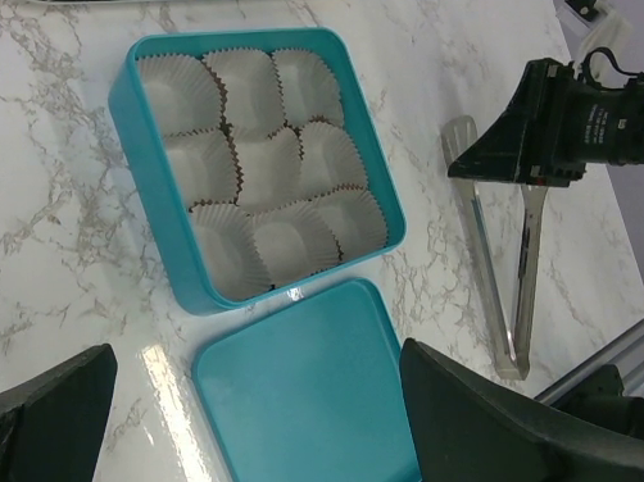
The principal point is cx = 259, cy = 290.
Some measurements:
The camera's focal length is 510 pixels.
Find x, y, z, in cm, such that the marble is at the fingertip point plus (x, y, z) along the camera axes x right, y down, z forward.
(-15.9, -4.0, 16.1)
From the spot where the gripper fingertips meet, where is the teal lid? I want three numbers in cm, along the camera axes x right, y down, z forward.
(3.3, 6.1, 25.2)
